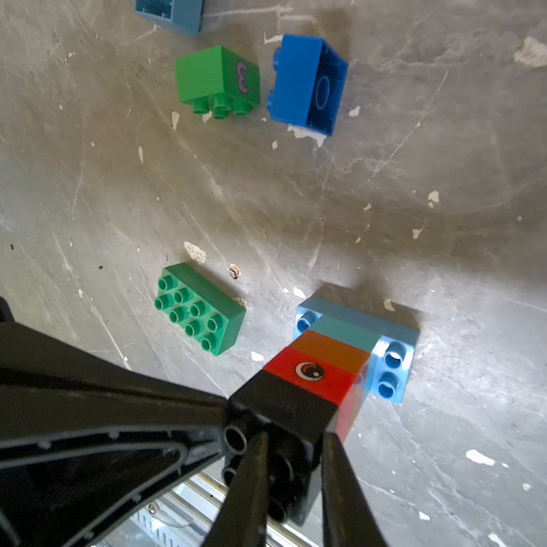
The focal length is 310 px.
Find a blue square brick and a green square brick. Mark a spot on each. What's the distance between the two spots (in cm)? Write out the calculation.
Blue square brick: pixel (308, 82), depth: about 12.5 cm
Green square brick: pixel (217, 80), depth: about 14.4 cm
Offset across the image: about 4.3 cm
Depth offset = 14.4 - 12.5 = 1.9 cm
Distance = sqrt(offset across the image^2 + depth offset^2) = sqrt(4.3^2 + 1.9^2) = 4.7 cm
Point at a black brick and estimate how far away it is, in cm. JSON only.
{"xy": [286, 407], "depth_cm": 9.1}
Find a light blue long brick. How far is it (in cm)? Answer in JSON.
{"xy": [394, 364], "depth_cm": 14.5}
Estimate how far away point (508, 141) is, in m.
0.122
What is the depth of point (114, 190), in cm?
23.7
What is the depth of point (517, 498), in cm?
15.0
